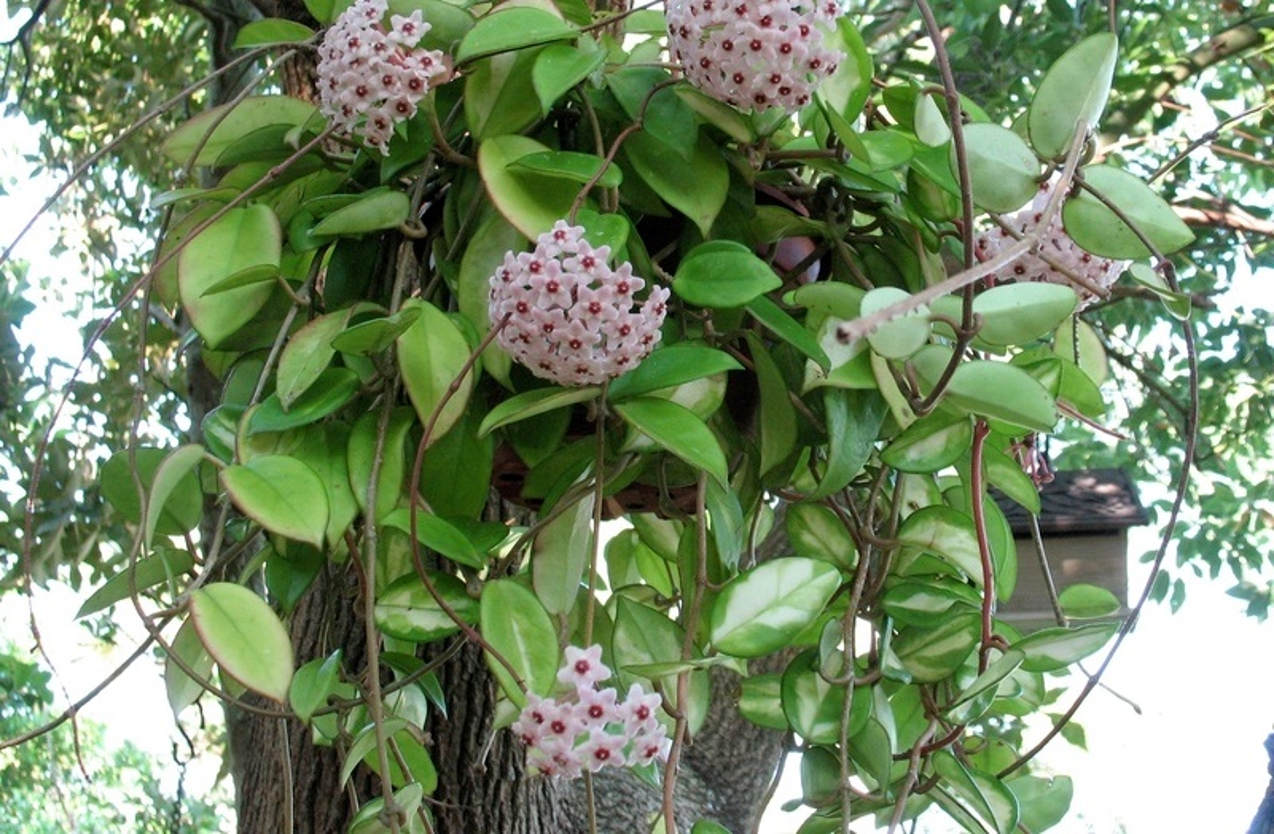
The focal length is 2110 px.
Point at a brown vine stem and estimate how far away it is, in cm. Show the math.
Position in the image: (1174, 508)
Opposite edges: (1021, 766), (1174, 269)
Apparent size = sqrt((1174 - 1021)^2 + (766 - 269)^2) = 520 px
Physical size ≈ 23.5 cm
Depth = focal length * physical size / apparent size = 2110 * 23.5 / 520 = 95.4 cm
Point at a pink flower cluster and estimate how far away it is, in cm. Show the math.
Position in the image: (574, 311)
Opposite edges: (492, 276), (653, 346)
Apparent size = sqrt((653 - 492)^2 + (346 - 276)^2) = 176 px
Physical size ≈ 7.4 cm
Depth = focal length * physical size / apparent size = 2110 * 7.4 / 176 = 88.7 cm
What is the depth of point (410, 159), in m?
1.039
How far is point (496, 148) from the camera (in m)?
0.984
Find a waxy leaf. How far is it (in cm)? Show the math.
Position in the image: (435, 368)
Opposite edges: (425, 301), (445, 433)
Apparent size = sqrt((445 - 425)^2 + (433 - 301)^2) = 134 px
Physical size ≈ 6.1 cm
Depth = focal length * physical size / apparent size = 2110 * 6.1 / 134 = 96.1 cm
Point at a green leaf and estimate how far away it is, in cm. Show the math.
Position in the image: (236, 126)
Opposite edges: (161, 150), (316, 107)
Apparent size = sqrt((316 - 161)^2 + (150 - 107)^2) = 161 px
Physical size ≈ 8.6 cm
Depth = focal length * physical size / apparent size = 2110 * 8.6 / 161 = 112.7 cm
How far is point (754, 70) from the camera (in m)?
0.952
